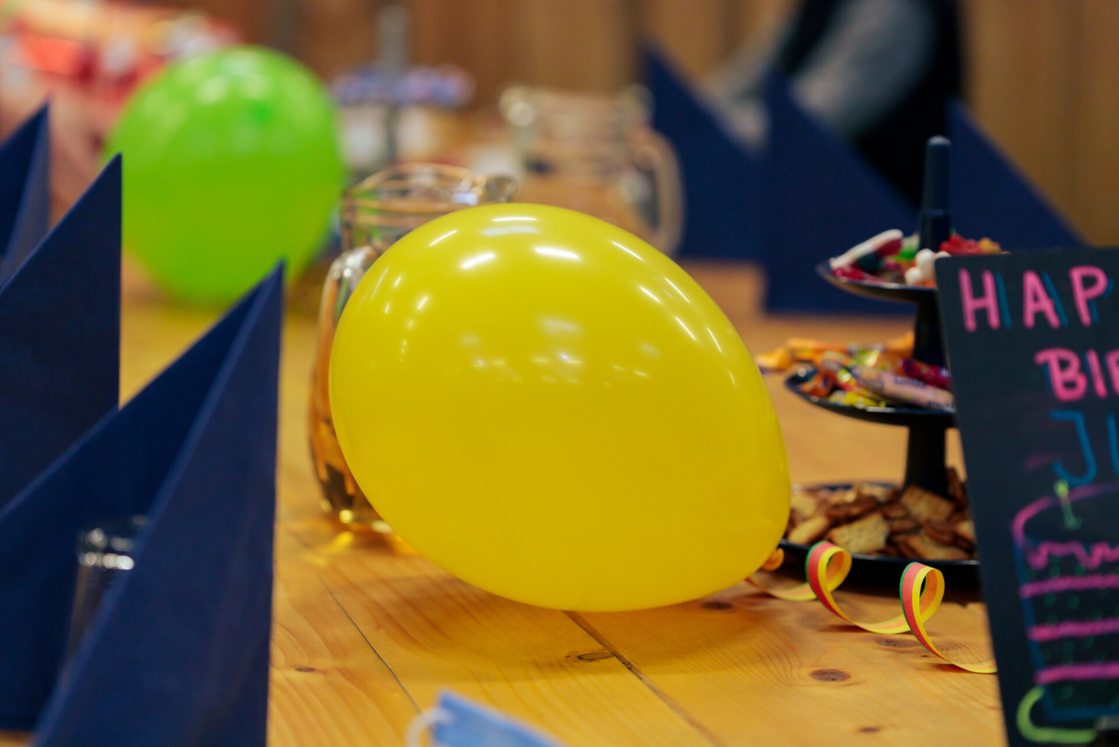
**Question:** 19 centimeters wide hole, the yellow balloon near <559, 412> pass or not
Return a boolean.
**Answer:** False

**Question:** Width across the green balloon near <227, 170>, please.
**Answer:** 24.1 centimeters

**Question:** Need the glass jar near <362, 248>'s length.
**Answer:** 22.6 centimeters

